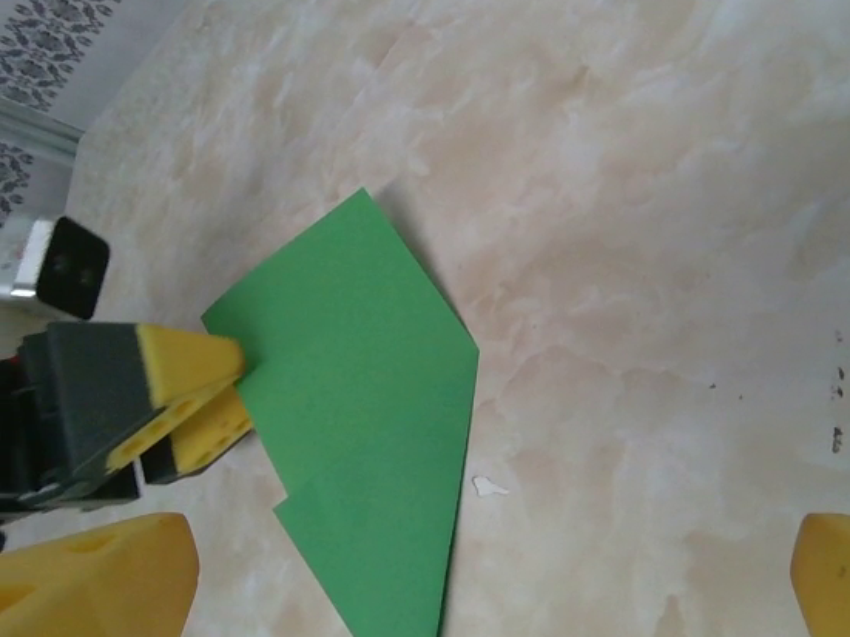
the paper @ (357, 390) left or right of hand: left
the paper @ (357, 390) offset from the fingertips along pointing direction: 13.6 cm
